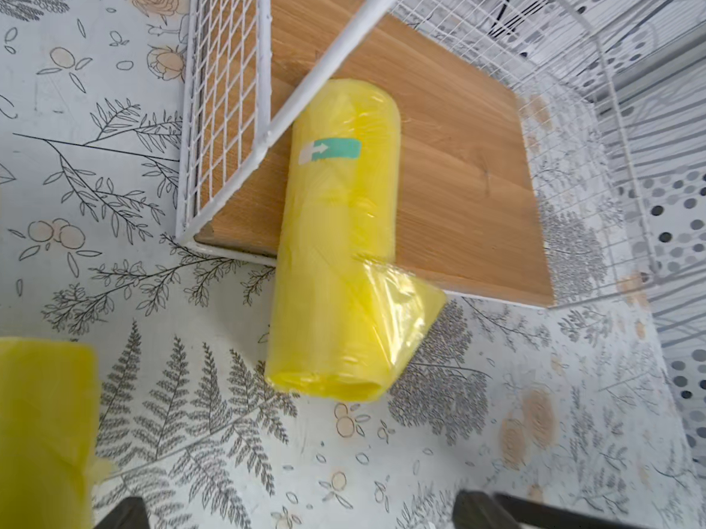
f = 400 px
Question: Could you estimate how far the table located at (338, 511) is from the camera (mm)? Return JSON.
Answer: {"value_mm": 194}

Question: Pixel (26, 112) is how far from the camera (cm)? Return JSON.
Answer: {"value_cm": 15.0}

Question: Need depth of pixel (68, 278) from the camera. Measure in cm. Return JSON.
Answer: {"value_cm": 14.5}

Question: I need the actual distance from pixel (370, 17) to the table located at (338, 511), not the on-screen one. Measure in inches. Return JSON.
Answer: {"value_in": 7.6}

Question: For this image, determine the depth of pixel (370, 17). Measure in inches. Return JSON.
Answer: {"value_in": 3.2}

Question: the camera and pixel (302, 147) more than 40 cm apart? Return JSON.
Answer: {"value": false}

